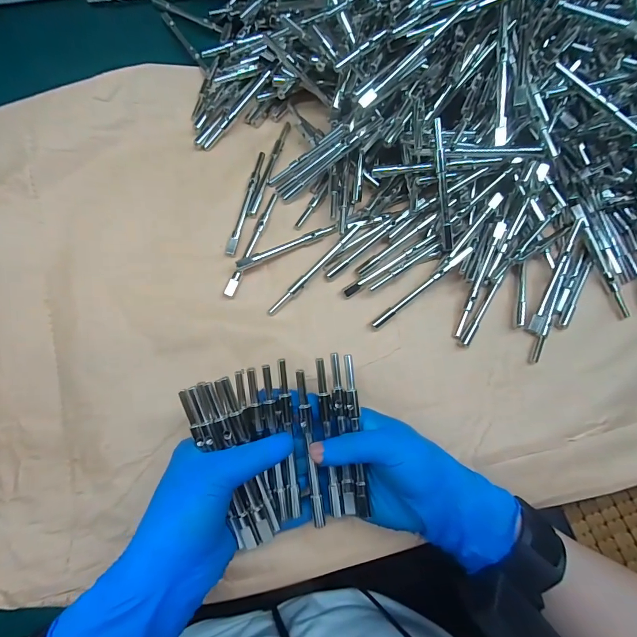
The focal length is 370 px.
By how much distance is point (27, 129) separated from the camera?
1.063 feet

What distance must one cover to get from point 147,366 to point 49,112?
25.5 cm

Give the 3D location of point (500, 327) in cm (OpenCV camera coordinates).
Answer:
(16.5, 0.8, 33.9)

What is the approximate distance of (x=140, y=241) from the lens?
0.333 metres

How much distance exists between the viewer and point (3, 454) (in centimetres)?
28.2

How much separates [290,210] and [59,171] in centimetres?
21.8

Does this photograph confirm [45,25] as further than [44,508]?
Yes

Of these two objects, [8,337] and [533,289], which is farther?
[533,289]

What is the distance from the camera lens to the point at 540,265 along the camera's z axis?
357mm

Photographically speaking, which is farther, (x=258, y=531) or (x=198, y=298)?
(x=198, y=298)

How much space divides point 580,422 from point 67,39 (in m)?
0.658

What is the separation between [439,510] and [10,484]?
322 mm

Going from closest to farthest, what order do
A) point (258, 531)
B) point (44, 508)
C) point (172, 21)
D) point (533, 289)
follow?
point (258, 531) < point (44, 508) < point (533, 289) < point (172, 21)

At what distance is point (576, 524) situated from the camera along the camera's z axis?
0.583 m

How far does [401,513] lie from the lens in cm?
26.1

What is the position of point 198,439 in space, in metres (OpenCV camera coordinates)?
(-0.080, 0.081, 0.244)

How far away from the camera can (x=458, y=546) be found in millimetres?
267

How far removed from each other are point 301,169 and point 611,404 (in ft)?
1.129

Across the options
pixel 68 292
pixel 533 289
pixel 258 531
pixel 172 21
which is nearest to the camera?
pixel 258 531

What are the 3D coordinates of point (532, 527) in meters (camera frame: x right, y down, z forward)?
(0.150, 0.147, 0.266)

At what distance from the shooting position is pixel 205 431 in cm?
24.4

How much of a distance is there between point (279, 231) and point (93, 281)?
173 millimetres

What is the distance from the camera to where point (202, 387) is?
247 millimetres
